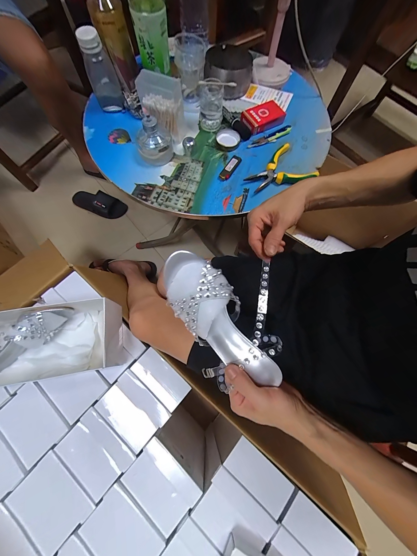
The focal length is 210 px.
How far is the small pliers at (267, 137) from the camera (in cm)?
48.1
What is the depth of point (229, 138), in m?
0.47
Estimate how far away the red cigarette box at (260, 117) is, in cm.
48.5
